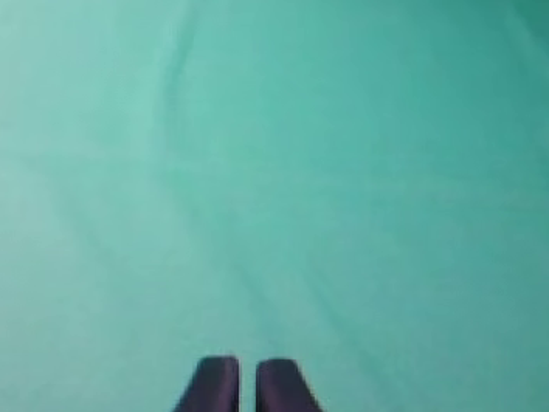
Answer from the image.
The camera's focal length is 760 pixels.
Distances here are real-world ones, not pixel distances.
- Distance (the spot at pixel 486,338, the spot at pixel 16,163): 24.4 cm.
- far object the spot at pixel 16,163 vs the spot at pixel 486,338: The spot at pixel 16,163.
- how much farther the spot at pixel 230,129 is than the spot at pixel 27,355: 13.7 cm.
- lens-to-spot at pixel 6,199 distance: 36.9 cm.
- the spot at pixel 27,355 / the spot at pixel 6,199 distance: 10.2 cm.
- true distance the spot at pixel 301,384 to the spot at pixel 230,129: 33.4 cm.
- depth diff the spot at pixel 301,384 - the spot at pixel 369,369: -19.6 cm.
